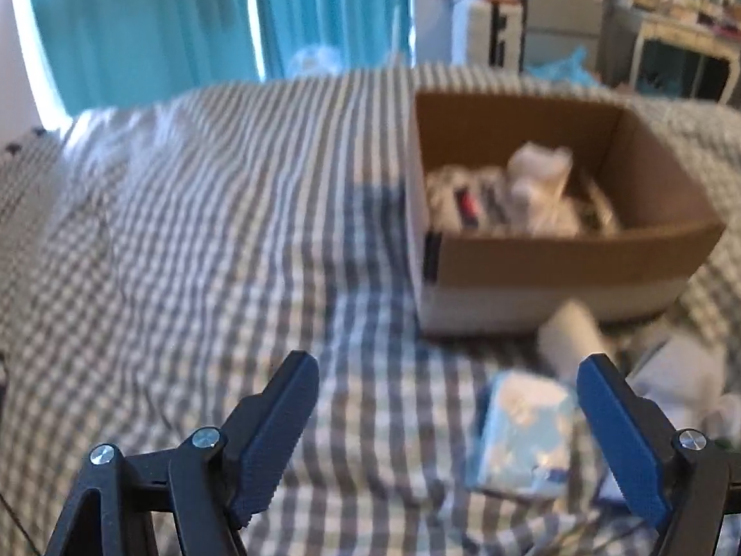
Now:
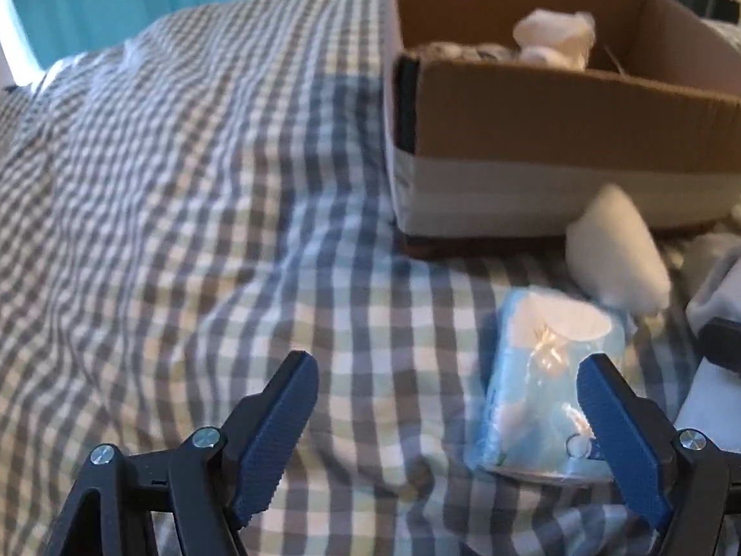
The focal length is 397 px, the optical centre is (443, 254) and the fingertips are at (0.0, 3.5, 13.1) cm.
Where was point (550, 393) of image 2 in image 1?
[521, 439]
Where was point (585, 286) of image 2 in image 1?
[550, 367]
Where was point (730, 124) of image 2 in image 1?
[664, 250]
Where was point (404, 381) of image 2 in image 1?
[426, 431]
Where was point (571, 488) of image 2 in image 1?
[539, 500]
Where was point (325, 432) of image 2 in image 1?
[372, 465]
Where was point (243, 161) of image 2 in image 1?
[293, 260]
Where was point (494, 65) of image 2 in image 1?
[490, 237]
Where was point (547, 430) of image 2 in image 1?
[518, 462]
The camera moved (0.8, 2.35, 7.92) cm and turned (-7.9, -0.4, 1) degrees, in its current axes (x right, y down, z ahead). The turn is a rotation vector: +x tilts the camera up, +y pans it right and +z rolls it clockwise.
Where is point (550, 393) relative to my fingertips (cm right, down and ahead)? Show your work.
In image 1: (521, 439)
Lens distortion: too large to triangulate
Depth by eye ≈ 13.1 cm
Right of the camera ≈ 3.8 cm
Down from the camera ≈ 4.9 cm
From the fingertips = (right, down, depth) − fingertips = (3.8, 4.9, 13.1) − (0.0, 3.5, 13.1) = (3.8, 1.4, 0.0) cm
Between the fingers? maybe
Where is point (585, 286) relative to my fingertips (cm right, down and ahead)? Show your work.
In image 1: (550, 367)
Lens distortion: small
Without the rotation = (550, 367) rotated by (7.9, 0.4, -1) degrees = (551, 308)
Parallax in x = 551 − 585 = -34 px
Pixels from centre = 551 − 443 = 108 px
Depth = (focal length × move right − pixels from centre × move ahead) ÷ parallax = (397 × 0.8 − 108 × 7.92) ÷ (-34) = (317.6 − 855.36) ÷ (-34) = -537.76 ÷ (-34) = 15.8 cm
Right of the camera ≈ 6.0 cm
Down from the camera ≈ 1.3 cm
From the fingertips = (right, down, depth) − fingertips = (6.0, 1.3, 15.8) − (0.0, 3.5, 13.1) = (6.0, -2.2, 2.7) cm
Between the fingers? no
